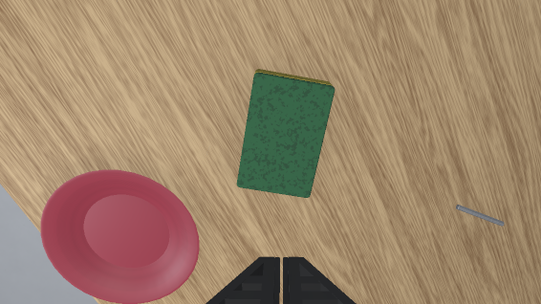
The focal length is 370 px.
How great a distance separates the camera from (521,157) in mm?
380

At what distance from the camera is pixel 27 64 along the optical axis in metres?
0.350

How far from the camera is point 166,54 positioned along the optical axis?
0.346 m

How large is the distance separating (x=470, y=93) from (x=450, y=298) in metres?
0.251

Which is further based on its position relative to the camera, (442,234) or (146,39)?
(442,234)

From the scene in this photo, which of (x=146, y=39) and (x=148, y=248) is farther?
(x=148, y=248)

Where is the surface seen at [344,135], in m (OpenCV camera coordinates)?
(0.075, -0.017, 0.372)

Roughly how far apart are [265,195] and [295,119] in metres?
0.100

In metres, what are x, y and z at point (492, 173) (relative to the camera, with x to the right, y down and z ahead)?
(0.235, 0.023, 0.386)

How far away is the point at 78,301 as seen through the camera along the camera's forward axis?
1.367 meters

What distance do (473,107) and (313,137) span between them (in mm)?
165

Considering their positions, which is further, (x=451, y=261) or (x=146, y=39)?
(x=451, y=261)

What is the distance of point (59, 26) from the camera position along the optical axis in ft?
1.108

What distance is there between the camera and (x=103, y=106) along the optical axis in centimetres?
36.4

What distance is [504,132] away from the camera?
1.215 feet

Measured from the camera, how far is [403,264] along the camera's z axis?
427 millimetres

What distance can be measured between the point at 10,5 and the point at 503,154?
0.494m
